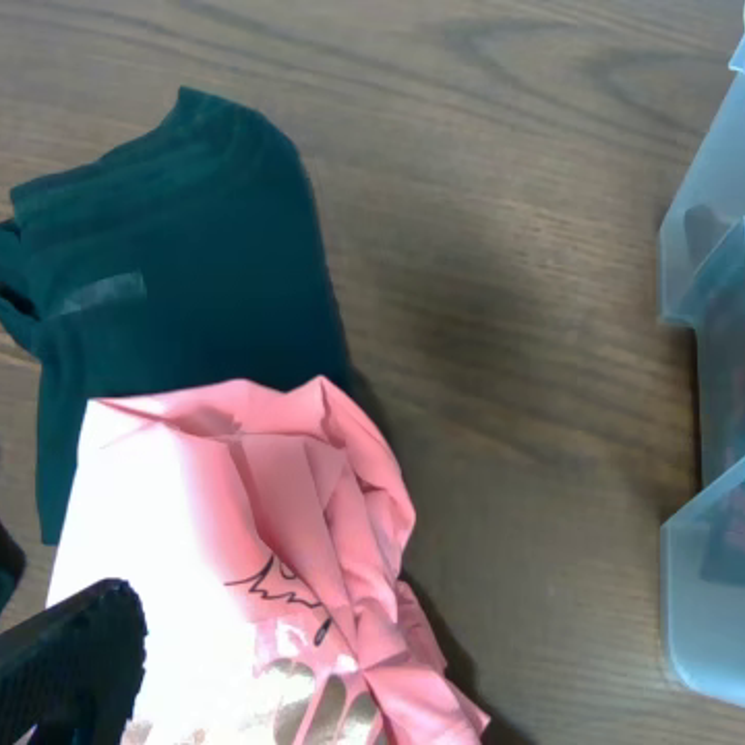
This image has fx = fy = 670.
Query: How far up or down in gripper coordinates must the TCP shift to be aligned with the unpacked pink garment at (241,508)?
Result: 2.4 in down.
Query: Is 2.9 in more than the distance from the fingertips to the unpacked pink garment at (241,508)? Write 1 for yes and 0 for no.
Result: 0
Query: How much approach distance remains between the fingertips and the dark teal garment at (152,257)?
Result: About 8.1 in.
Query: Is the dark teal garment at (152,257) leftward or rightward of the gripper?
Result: Left.
